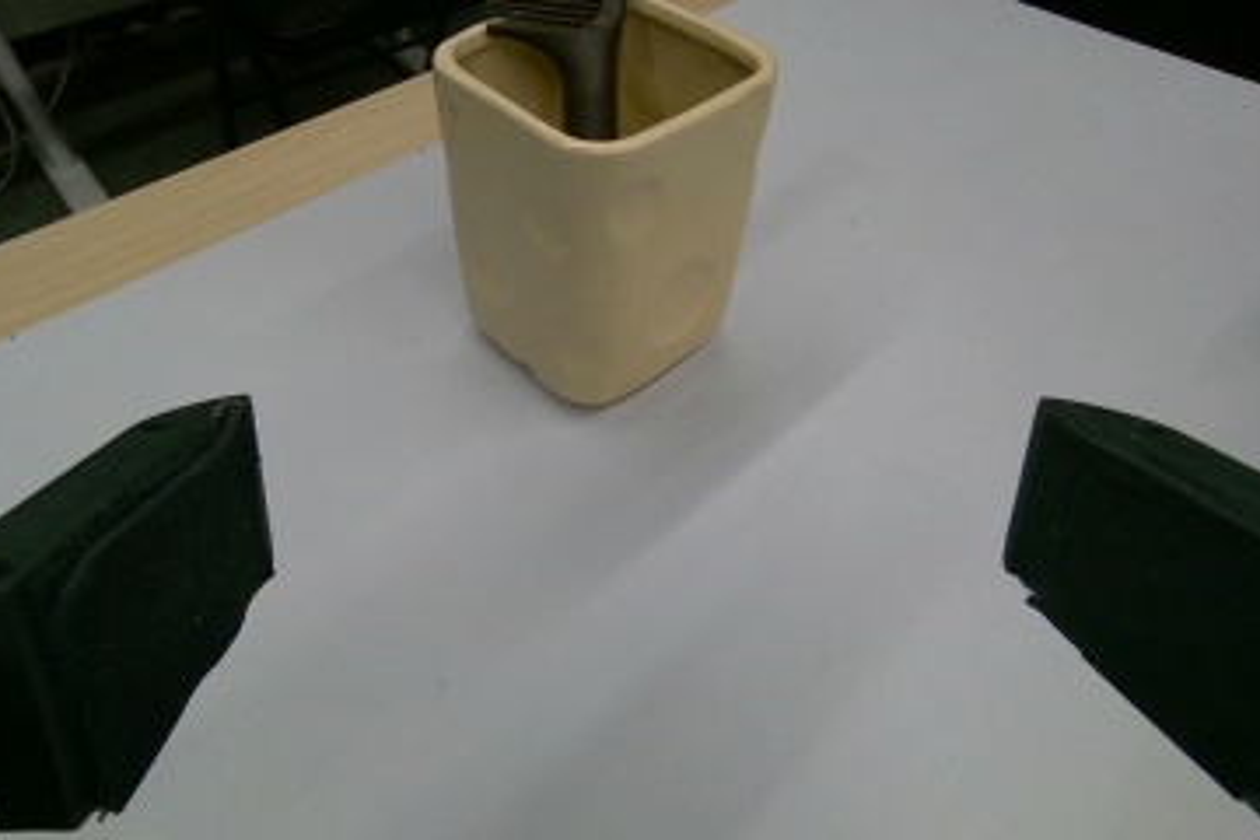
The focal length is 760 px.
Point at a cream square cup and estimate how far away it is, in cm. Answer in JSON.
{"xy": [596, 218], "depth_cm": 20.8}
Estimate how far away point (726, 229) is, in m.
0.248
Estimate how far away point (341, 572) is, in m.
0.237
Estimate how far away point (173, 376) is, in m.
0.288
